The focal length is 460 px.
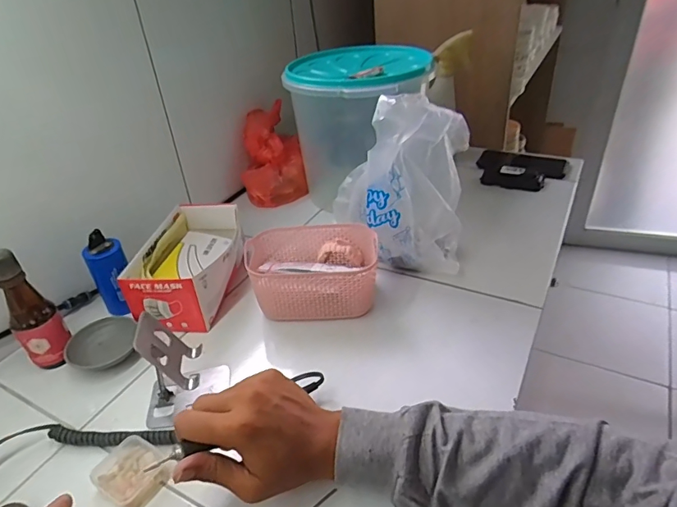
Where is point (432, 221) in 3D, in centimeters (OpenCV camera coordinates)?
(12.8, -4.3, 64.3)

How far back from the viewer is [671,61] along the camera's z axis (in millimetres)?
1481

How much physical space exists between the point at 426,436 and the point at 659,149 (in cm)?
194.4

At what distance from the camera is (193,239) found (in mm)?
699

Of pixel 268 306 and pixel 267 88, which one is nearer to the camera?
pixel 268 306

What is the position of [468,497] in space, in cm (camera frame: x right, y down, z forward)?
(10.2, 19.2, 36.0)

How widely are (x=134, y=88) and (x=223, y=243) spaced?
10.97 inches

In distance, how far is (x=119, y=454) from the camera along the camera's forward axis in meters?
0.44

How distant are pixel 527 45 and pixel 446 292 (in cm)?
75.2

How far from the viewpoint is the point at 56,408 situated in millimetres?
505

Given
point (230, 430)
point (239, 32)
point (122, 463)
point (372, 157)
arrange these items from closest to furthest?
point (230, 430)
point (122, 463)
point (372, 157)
point (239, 32)

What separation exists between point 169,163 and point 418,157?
433 mm

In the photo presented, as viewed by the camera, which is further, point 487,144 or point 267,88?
point 487,144

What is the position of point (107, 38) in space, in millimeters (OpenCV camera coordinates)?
(-331, -307, 654)

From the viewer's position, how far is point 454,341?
1.971 ft

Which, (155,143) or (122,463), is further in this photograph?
(155,143)

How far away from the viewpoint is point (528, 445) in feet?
1.20

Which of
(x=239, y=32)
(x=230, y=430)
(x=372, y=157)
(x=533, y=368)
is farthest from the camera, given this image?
(x=533, y=368)

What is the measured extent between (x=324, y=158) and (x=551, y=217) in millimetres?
422

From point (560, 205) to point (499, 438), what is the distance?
1.967 ft

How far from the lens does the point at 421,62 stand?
0.77m

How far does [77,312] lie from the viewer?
2.127ft

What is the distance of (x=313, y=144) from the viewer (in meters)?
0.82
